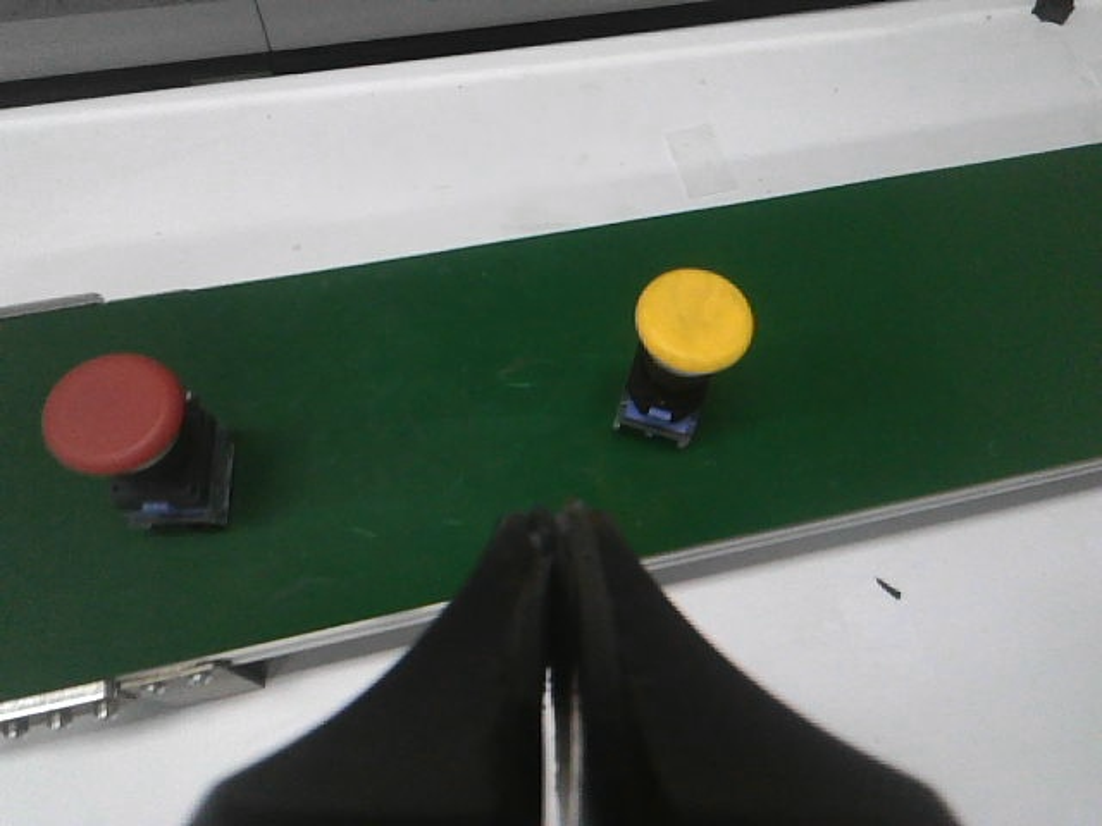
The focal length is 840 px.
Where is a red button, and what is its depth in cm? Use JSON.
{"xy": [112, 413], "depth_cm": 24.8}
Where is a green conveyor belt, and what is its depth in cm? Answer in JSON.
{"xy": [410, 400], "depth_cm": 33.0}
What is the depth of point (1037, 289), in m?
0.37
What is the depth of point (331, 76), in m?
0.48
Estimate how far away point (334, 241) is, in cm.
43.5
